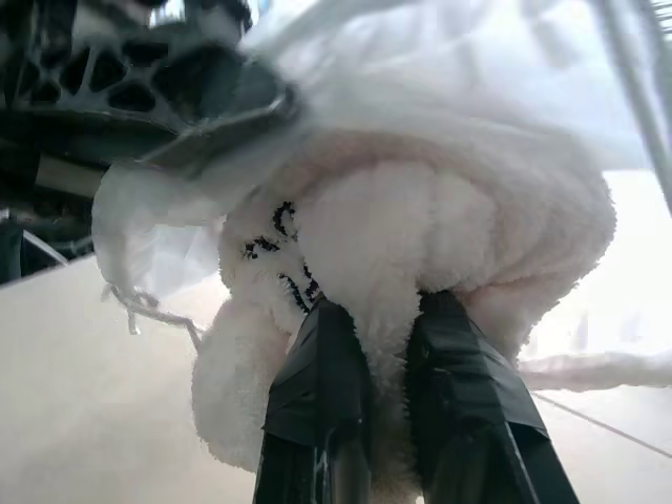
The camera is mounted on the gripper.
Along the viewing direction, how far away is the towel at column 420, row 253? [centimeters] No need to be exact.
I'd estimate 7 cm.
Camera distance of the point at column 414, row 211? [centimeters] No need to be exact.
The depth is 7 cm.
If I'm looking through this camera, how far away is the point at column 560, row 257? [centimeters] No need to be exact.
That's 8 cm.
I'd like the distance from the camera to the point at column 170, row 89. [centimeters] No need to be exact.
Close to 8 cm.
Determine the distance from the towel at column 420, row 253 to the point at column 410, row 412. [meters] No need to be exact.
Looks like 0.03 m.
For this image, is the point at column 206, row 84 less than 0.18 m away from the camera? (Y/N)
Y
